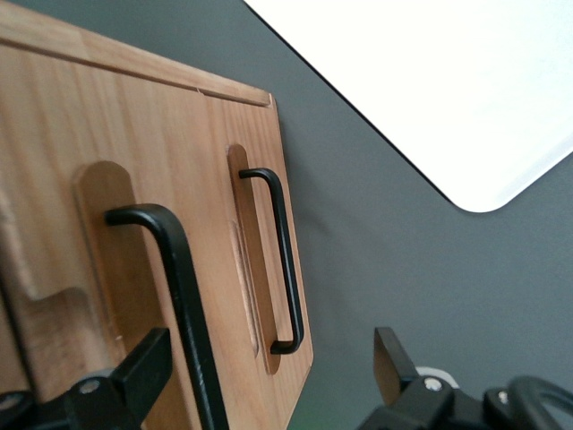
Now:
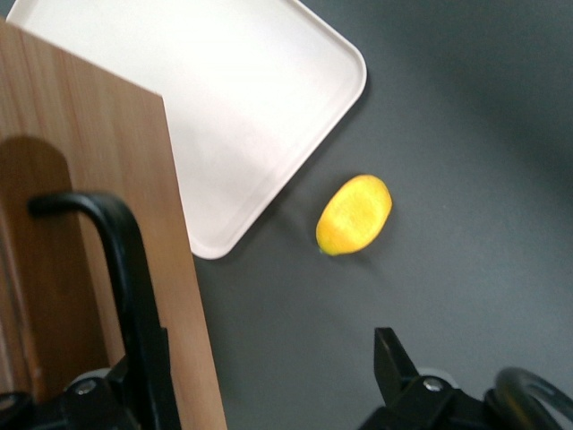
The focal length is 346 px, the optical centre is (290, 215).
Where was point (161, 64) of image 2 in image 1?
out of view
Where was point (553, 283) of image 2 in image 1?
out of view
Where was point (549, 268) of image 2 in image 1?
out of view
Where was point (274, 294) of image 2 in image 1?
[541, 253]
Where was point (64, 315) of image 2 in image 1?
moved
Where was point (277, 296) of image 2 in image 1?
[544, 256]
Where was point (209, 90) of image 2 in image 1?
[506, 16]
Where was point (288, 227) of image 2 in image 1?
out of view
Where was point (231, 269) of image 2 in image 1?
[492, 224]
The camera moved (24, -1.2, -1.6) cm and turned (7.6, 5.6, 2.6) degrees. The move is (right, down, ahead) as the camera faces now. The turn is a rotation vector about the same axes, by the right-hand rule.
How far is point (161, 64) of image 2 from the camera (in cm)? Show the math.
Match in image 1: out of view, so can't triangulate
Depth ≈ 37.2 cm
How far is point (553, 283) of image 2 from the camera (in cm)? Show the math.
Match in image 1: out of view, so can't triangulate
Depth ≈ 31.9 cm
